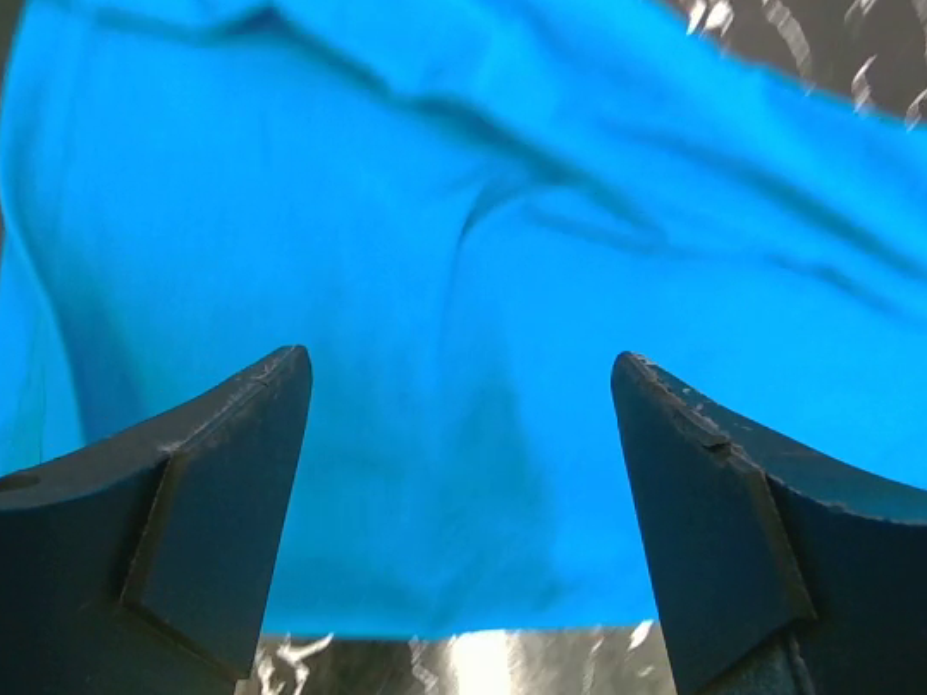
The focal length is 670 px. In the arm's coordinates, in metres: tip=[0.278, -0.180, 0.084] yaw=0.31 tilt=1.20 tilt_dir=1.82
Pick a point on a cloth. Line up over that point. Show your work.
Cloth: pixel (334, 117)
Spot straight below the gripper: (424, 418)
Gap right in the image ~ -0.036 m
Gap up in the image ~ 0.104 m
Image right, in the arm's axes = (cos(yaw), sin(yaw)) = (cos(0.31), sin(0.31)) = (0.952, 0.305)
Image up, in the arm's axes = (-sin(yaw), cos(yaw)) = (-0.305, 0.952)
Move = gap right * image right + gap up * image up = -0.036 * (0.952, 0.305) + 0.104 * (-0.305, 0.952) = (-0.066, 0.088) m
New position = tip + move = (0.278, -0.180) + (-0.066, 0.088) = (0.212, -0.092) m
Length of the move = sqrt((-0.066)**2 + 0.088**2) = 0.110 m
Lined up before the move (within 0.02 m)? 0.110 >= 0.02, so no
